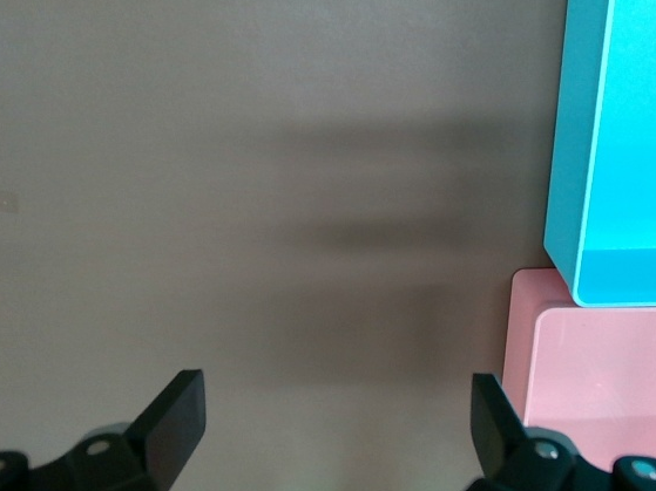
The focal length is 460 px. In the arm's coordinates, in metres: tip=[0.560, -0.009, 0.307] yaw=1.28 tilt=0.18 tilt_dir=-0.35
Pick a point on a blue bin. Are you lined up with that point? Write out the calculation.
Blue bin: pixel (644, 231)
Going straight down, the gripper lands at: (361, 188)
Error right in the picture: about 0.297 m
Error up in the picture: about -0.051 m
Picture right, in the arm's axes = (cos(yaw), sin(yaw)) = (cos(1.28), sin(1.28)) = (0.287, 0.958)
Picture up, in the arm's axes = (-sin(yaw), cos(yaw)) = (-0.958, 0.287)
Move = error right * picture right + error up * picture up = 0.297 * (0.287, 0.958) + (-0.051) * (-0.958, 0.287) = (0.134, 0.270) m
Goal = tip + move = (0.560, -0.009) + (0.134, 0.270) = (0.694, 0.261) m
Length of the move = sqrt(0.134^2 + 0.270^2) = 0.301 m
Lined up (within 0.02 m)? 0.301 >= 0.02, so no
